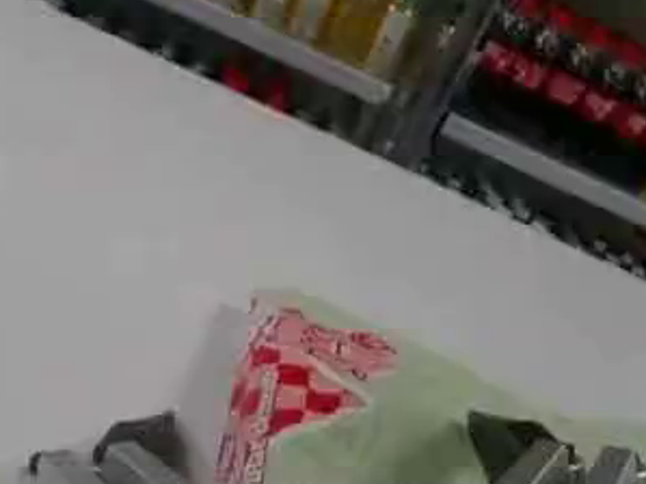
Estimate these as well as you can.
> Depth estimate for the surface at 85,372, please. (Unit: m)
0.24 meters.
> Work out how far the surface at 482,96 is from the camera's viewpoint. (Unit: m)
1.34 meters.
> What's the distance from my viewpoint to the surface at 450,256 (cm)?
48 centimeters.
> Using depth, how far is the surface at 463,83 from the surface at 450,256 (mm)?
808 millimeters.
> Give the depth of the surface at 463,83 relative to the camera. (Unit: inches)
48 inches.
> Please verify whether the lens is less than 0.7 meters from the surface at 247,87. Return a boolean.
False
